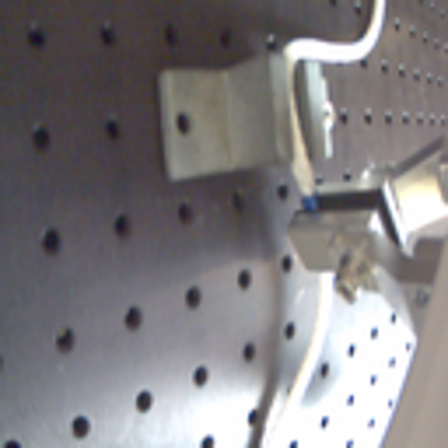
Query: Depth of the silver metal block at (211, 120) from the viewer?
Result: Roughly 13.5 centimetres.
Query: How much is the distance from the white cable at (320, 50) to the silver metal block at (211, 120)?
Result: About 6.6 centimetres, straight-line.
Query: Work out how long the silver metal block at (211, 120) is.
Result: It comes to about 4.3 centimetres.
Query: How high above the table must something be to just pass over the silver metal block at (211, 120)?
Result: It reaches 3.0 centimetres.
